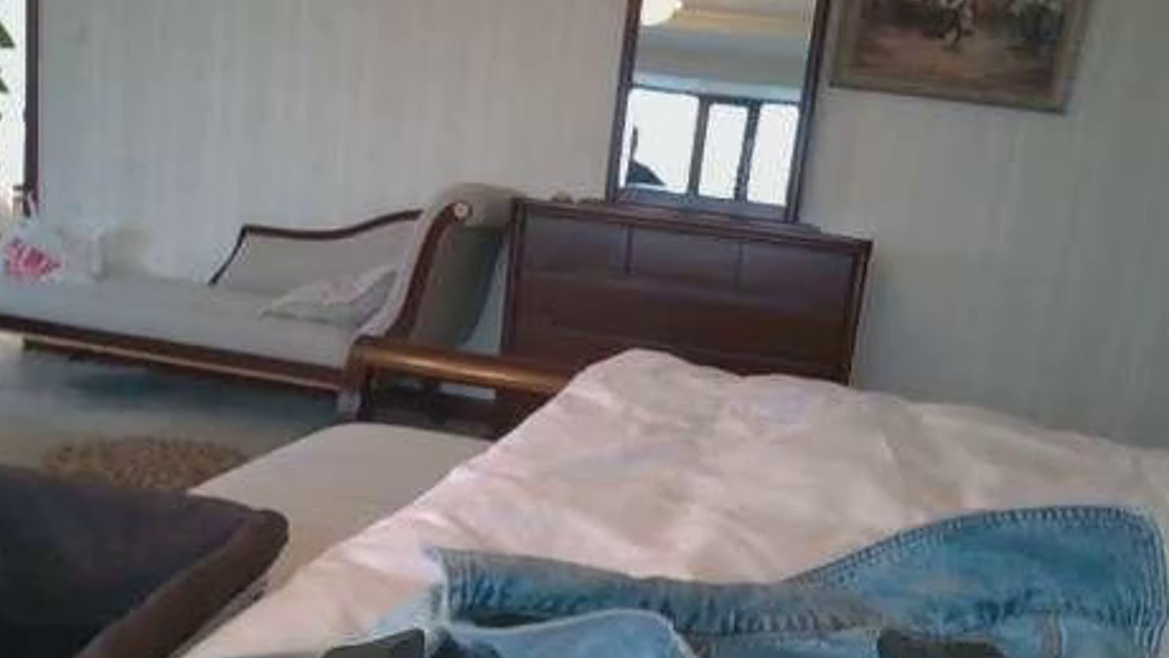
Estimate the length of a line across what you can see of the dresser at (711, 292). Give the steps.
True span ≈ 113.5 cm
Opposite edges: (509, 280), (859, 302)
Span in the image = √((859 − 509)² + (302 − 280)²) = 351 px
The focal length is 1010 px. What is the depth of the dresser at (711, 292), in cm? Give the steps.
Depth = focal length × true span / span in the image = 1010 × 113.5 / 351 = 326.6 cm
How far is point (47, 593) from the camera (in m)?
0.692
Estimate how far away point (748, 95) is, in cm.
354.8
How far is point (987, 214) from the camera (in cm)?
352.2
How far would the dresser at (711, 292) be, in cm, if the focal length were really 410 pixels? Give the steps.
Depth = focal length × true span / span in the image = 410 × 113.5 / 351 = 132.6 cm
